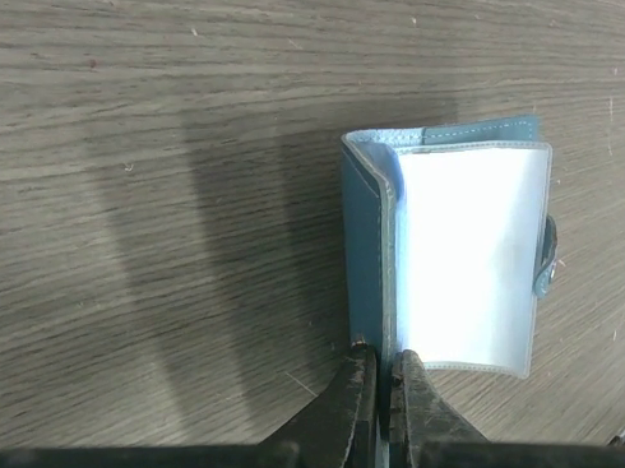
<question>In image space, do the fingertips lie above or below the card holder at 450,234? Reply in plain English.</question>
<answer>In the image, the fingertips are below the card holder at 450,234.</answer>
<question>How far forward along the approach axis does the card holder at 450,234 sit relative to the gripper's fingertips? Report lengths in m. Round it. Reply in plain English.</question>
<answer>Looking down the gripper's axis, the fingertips are behind the card holder at 450,234 by 0.07 m.</answer>
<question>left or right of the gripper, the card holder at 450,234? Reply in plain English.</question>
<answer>With the gripper as reference, the card holder at 450,234 sits to the right.</answer>
